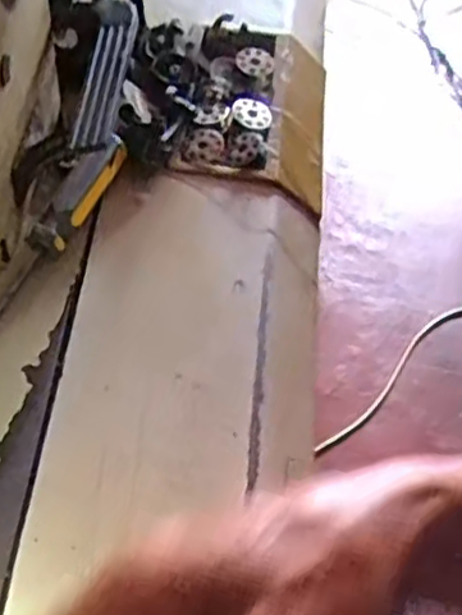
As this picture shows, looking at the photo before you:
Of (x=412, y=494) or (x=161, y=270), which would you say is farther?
(x=161, y=270)

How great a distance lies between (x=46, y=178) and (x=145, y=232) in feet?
0.220

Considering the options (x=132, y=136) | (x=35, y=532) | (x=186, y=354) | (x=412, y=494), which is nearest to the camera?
(x=412, y=494)

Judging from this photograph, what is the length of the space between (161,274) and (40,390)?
0.094 m

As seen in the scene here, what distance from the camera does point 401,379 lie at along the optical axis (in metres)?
1.378

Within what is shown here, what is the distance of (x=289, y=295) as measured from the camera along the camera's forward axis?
438 mm

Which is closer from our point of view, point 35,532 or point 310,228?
point 35,532

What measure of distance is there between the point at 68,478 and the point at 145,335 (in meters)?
0.085

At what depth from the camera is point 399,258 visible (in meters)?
1.532

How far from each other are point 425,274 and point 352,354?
260 mm

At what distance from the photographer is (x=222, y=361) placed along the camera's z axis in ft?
1.285

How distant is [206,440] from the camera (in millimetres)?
367

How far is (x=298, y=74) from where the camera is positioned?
54.7 centimetres

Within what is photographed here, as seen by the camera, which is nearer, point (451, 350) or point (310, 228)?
point (310, 228)

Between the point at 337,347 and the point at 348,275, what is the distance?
17.4cm

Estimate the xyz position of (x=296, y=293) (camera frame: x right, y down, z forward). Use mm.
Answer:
(35, -7, 443)

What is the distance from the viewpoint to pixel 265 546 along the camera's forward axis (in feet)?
0.742

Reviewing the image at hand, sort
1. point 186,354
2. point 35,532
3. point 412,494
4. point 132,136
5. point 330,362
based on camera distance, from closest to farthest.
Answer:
1. point 412,494
2. point 35,532
3. point 186,354
4. point 132,136
5. point 330,362

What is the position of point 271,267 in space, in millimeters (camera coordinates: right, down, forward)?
(22, -21, 439)

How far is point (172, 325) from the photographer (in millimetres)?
404

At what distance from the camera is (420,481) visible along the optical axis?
0.256 m

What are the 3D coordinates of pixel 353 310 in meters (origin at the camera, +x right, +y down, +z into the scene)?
(0.215, 0.005, 1.434)

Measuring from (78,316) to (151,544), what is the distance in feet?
0.630
